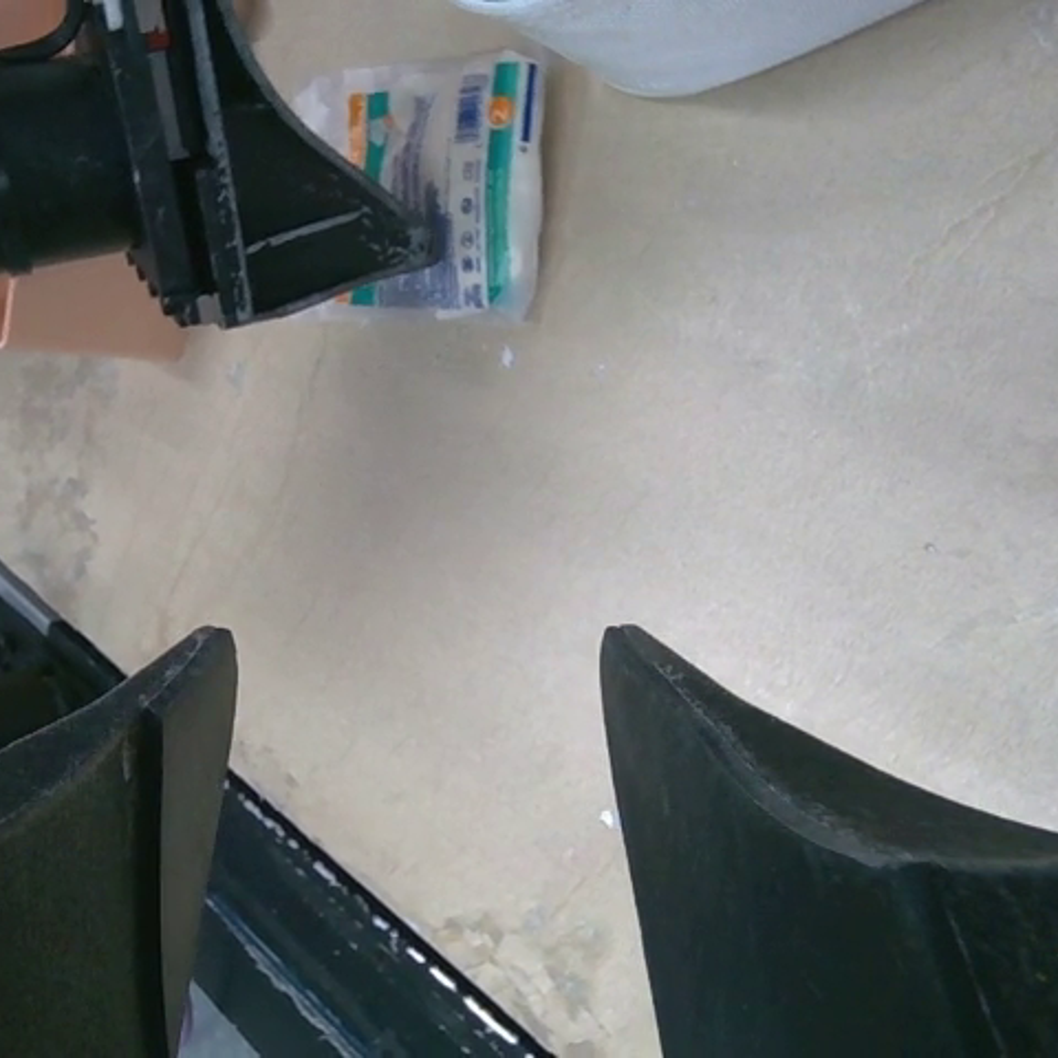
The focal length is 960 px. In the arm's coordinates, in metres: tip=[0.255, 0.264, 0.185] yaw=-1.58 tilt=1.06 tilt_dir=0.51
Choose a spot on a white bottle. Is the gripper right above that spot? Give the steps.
White bottle: at (666, 45)
Spot straight below the gripper: (814, 578)
Offset right in the image ~ -0.023 m
Offset up in the image ~ 0.145 m
Image right, in the arm's axes = (cos(yaw), sin(yaw)) = (cos(-1.58), sin(-1.58)) = (-0.009, -1.000)
Image up, in the arm's axes = (-sin(yaw), cos(yaw)) = (1.000, -0.009)
Move = offset right * image right + offset up * image up = -0.023 * (-0.009, -1.000) + 0.145 * (1.000, -0.009) = (0.145, 0.022) m
Goal = tip + move = (0.255, 0.264) + (0.145, 0.022) = (0.400, 0.286) m
Length of the move = sqrt(0.145**2 + 0.022**2) = 0.147 m
Lined up (within 0.02 m)? 0.147 >= 0.02, so no
